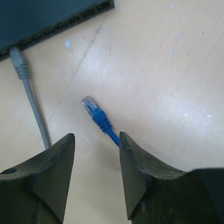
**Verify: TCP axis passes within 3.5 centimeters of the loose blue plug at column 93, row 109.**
Yes.

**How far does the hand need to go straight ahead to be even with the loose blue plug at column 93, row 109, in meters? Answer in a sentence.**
The approach depth from the fingertips to the loose blue plug at column 93, row 109 is about 0.047 meters.

